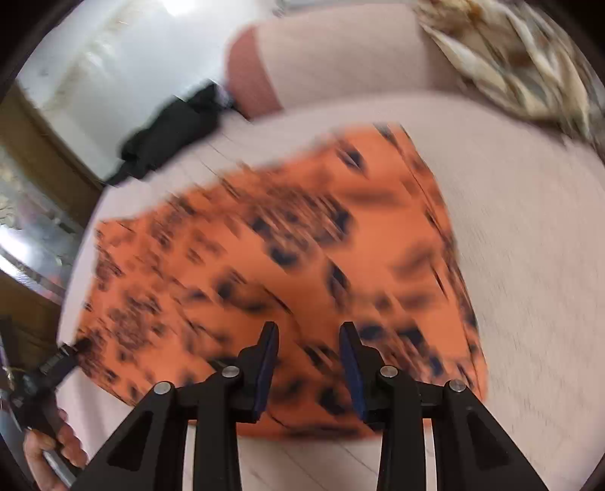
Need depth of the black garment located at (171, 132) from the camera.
31.2 centimetres.
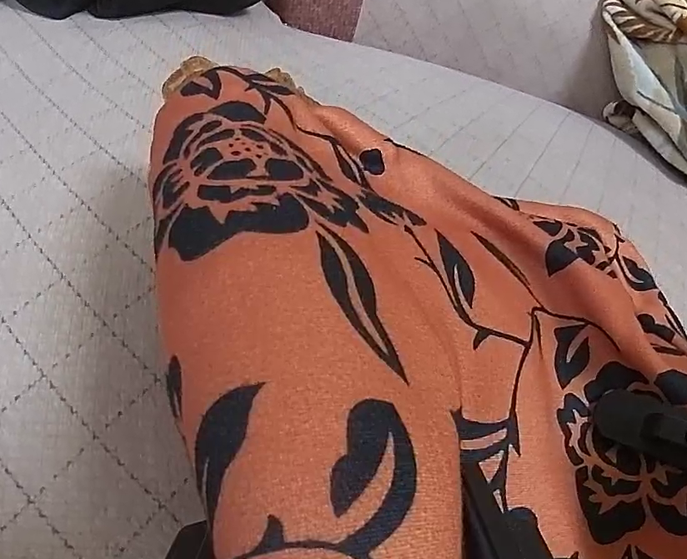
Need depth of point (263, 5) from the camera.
50.8 centimetres.
